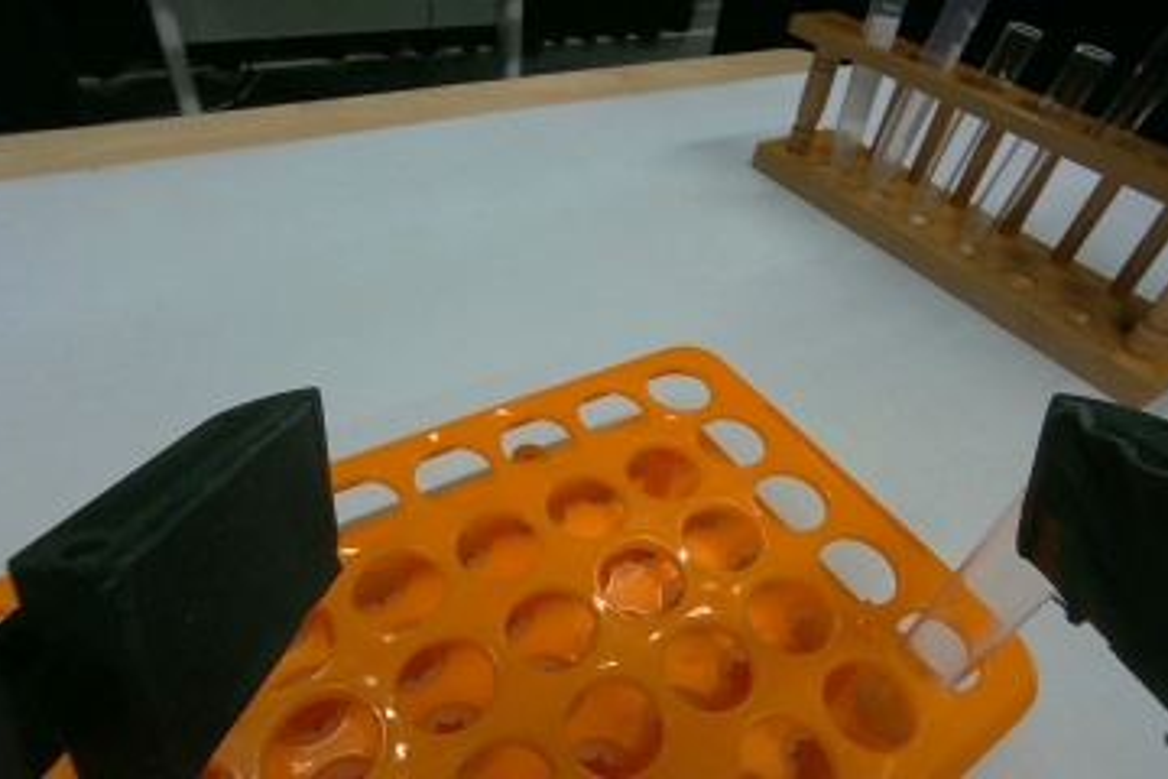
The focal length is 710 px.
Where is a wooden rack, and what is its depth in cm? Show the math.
Position in the image: (1124, 339)
Opposite edges: (973, 304), (1050, 118)
Size in pixels = √((1050 − 973)² + (304 − 118)²) = 201 px
Real size ≈ 8.5 cm
Depth = focal length × real size ÷ size in pixels = 710 × 8.5 ÷ 201 = 30.0 cm
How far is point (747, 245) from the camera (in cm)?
35.8
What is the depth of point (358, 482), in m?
0.16
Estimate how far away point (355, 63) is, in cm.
203.8
